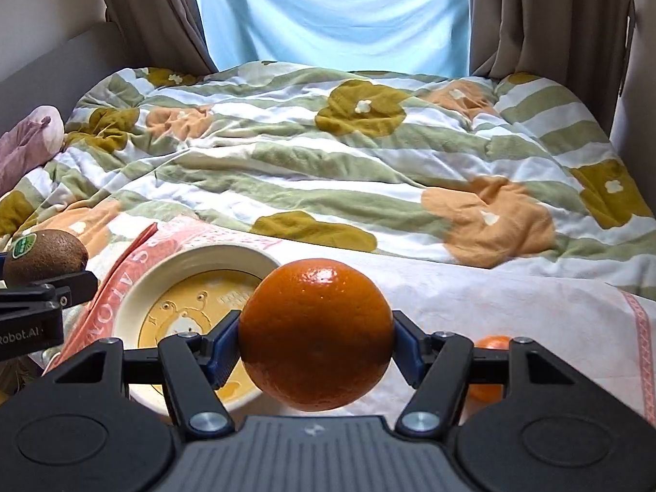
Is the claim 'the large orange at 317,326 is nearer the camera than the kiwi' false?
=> no
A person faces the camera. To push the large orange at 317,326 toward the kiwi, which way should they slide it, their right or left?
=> right
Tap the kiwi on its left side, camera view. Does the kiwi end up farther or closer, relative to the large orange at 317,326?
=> closer
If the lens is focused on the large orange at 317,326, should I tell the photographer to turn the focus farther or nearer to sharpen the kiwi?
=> farther
